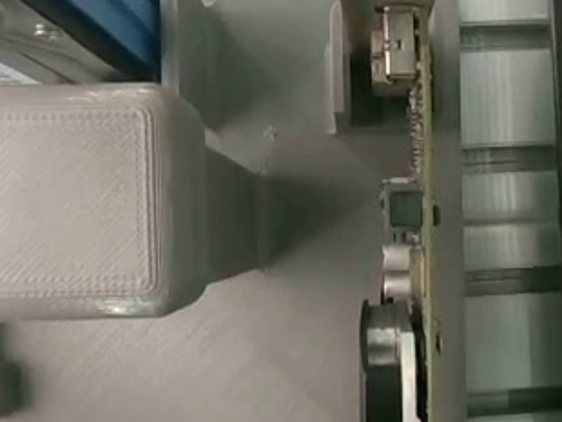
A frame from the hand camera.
Can you tell if the gpu at (392,419) is closer to the camera than point (367,247)? Yes or no?
yes
What depth would a depth sensor at the camera report for point (271,60)?
23.0 centimetres
depth from camera for point (546,84)
22.5 centimetres
How far does the camera sit from point (321,49)?
22.7 centimetres
